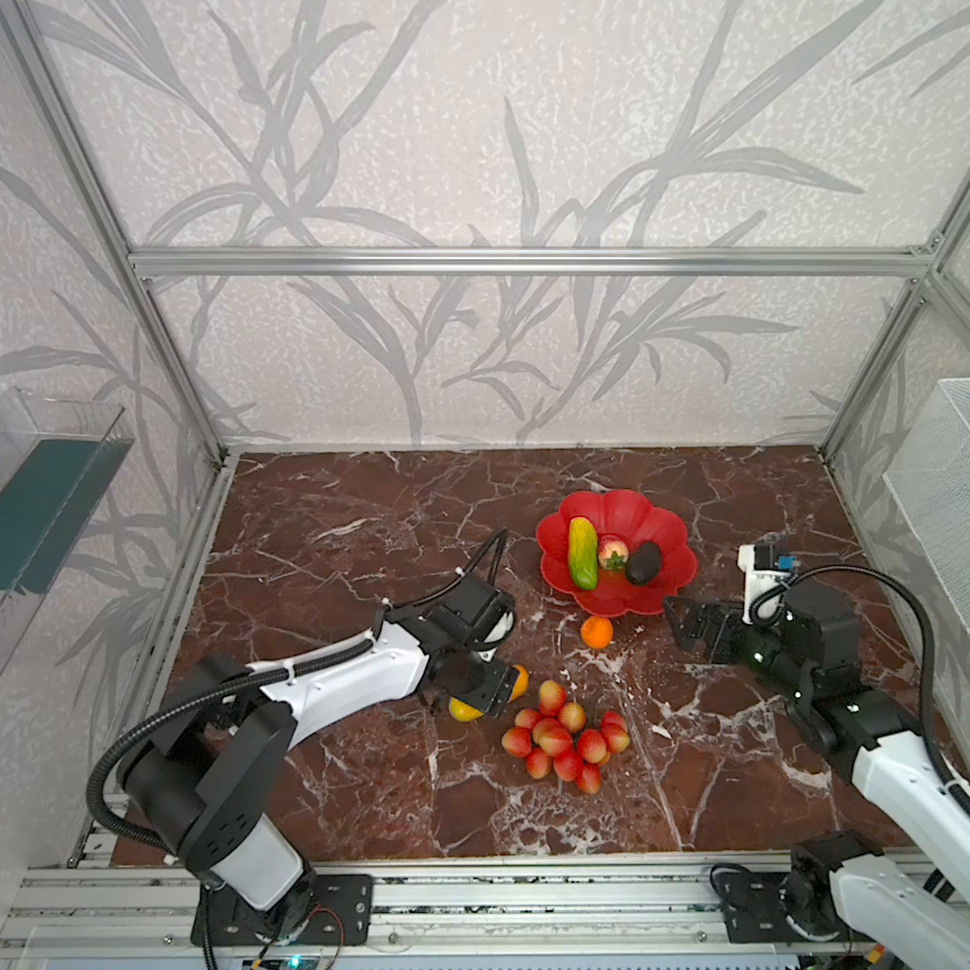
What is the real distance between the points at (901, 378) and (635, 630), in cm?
62.5
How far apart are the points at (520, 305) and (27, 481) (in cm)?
72.1
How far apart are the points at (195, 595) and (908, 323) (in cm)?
122.4
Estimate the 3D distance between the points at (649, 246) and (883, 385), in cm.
50.1
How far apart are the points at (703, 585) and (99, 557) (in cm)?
92.0
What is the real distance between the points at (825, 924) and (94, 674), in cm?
97.3
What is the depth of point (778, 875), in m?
0.775
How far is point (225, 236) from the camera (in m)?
0.947
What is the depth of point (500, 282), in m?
1.015
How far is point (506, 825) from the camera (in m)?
0.820
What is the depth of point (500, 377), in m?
1.159
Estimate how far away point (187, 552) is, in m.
1.143
